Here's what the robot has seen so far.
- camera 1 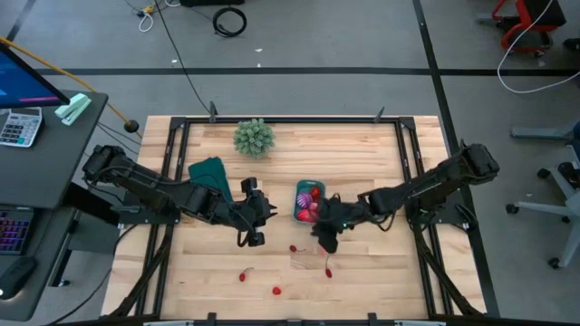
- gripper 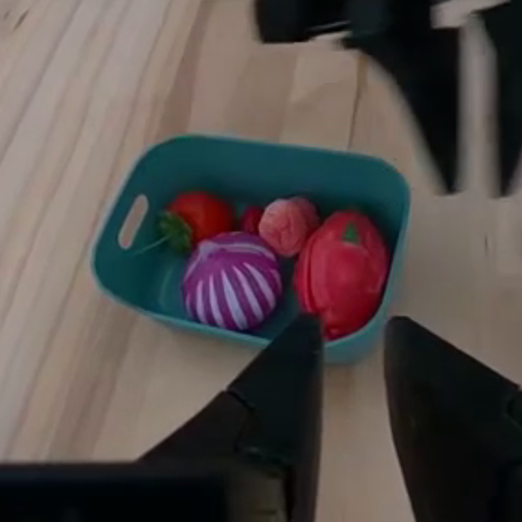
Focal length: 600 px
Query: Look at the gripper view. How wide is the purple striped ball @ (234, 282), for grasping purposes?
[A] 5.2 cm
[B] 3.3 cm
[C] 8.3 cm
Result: [A]
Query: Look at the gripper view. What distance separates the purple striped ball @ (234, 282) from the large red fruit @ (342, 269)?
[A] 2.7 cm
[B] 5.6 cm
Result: [B]
